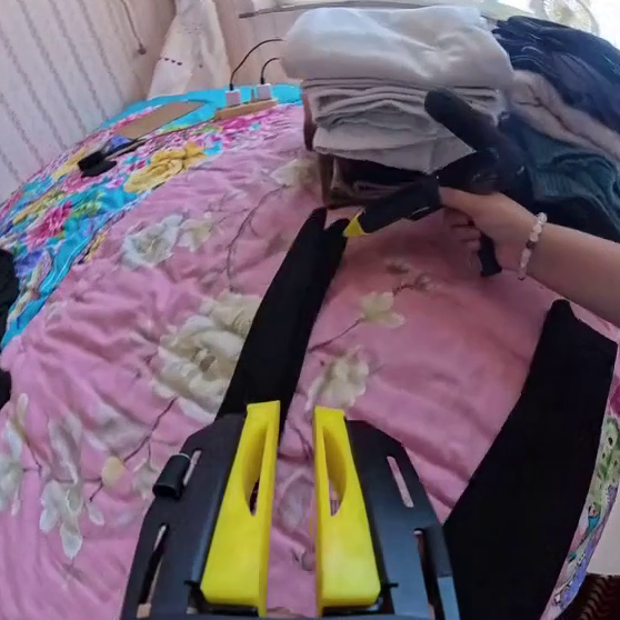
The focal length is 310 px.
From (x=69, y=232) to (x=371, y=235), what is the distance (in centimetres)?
68.3

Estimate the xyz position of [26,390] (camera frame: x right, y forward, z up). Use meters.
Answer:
(-0.418, 0.337, -0.085)

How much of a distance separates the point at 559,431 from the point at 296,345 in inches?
11.66

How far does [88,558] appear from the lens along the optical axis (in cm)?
20.9

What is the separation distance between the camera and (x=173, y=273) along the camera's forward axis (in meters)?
0.436

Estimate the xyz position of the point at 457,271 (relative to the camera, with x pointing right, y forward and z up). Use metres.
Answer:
(0.188, 0.388, 0.057)

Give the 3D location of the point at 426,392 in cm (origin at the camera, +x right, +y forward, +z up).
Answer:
(11.6, 29.2, -7.7)

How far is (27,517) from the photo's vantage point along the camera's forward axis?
23.2 centimetres

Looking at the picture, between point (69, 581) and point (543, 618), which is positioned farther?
point (69, 581)

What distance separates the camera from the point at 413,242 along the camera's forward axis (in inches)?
16.84

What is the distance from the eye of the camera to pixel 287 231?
0.469 metres

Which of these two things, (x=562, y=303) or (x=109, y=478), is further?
(x=562, y=303)

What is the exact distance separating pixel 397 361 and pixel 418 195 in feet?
0.608

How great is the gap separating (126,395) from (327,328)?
0.835 feet

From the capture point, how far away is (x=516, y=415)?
10.47 inches

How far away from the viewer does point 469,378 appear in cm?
29.6

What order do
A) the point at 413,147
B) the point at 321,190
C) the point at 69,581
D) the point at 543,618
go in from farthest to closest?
1. the point at 321,190
2. the point at 413,147
3. the point at 69,581
4. the point at 543,618

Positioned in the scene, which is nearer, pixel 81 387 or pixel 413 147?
pixel 81 387

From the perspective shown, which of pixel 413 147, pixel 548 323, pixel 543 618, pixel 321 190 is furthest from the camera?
pixel 321 190

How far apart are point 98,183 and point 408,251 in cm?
83.8

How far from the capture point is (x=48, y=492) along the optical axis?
25.7cm

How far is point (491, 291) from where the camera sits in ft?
1.201

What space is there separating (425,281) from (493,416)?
0.179m
